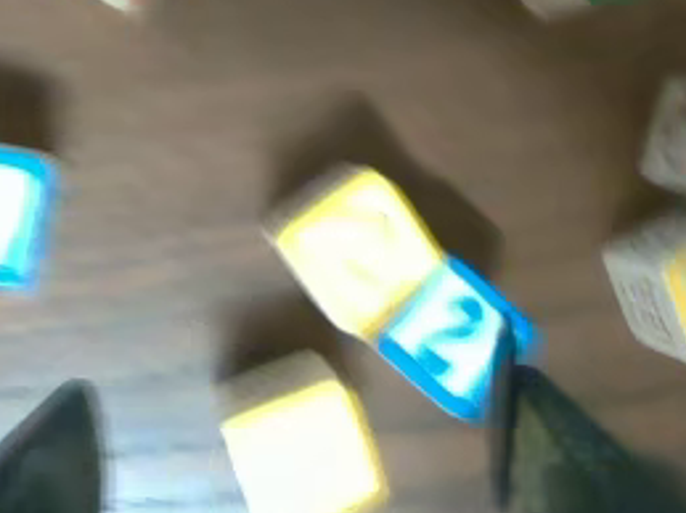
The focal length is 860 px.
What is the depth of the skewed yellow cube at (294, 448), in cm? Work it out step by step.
Physical size ≈ 3.2 cm
Endpoints: (236, 470), (365, 423)
Size in pixels = sqrt((365 - 236)^2 + (470 - 423)^2) = 137 px
Depth = focal length * physical size / size in pixels = 860 * 3.2 / 137 = 20.1 cm
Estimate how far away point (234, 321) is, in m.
0.231
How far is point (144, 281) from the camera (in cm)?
22.7
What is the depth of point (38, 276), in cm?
22.3
